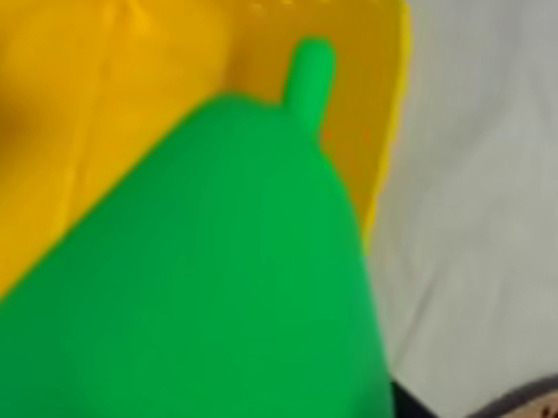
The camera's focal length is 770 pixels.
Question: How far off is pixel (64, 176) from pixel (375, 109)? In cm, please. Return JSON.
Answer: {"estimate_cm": 14.2}

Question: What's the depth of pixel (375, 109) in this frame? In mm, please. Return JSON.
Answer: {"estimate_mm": 267}

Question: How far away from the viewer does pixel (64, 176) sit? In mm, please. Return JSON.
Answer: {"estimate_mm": 325}

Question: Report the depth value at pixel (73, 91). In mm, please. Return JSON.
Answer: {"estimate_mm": 322}

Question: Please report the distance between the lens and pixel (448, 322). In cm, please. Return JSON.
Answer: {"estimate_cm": 39.8}

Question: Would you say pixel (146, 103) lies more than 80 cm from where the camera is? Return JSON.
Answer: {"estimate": false}

